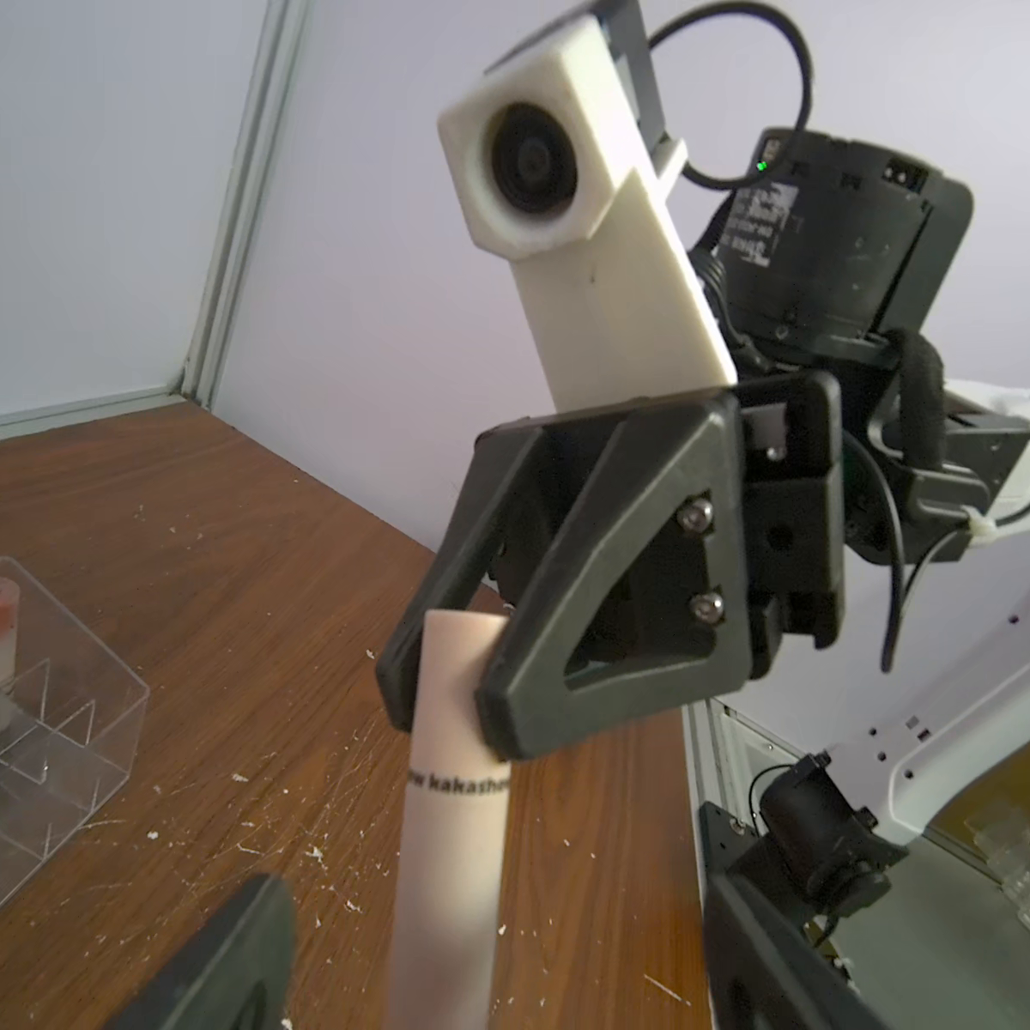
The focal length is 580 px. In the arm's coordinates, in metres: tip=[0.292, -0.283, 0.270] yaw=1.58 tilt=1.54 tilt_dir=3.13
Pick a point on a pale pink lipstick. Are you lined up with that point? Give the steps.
Pale pink lipstick: pixel (456, 857)
Where the gripper would land if it went straight down: (478, 907)
Offset right in the picture ≈ -0.006 m
Offset up in the picture ≈ 0.004 m
Picture right, in the arm's axes = (cos(yaw), sin(yaw)) = (cos(1.58), sin(1.58)) = (-0.009, 1.000)
Picture up, in the arm's axes = (-sin(yaw), cos(yaw)) = (-1.000, -0.009)
Move = offset right × picture right + offset up × picture up = -0.006 × (-0.009, 1.000) + 0.004 × (-1.000, -0.009) = (-0.004, -0.006) m
Goal = tip + move = (0.292, -0.283) + (-0.004, -0.006) = (0.288, -0.289) m
Distance to move = √((-0.004)² + (-0.006)²) = 0.007 m
Lined up (within 0.02 m)? 0.007 < 0.02, so yes
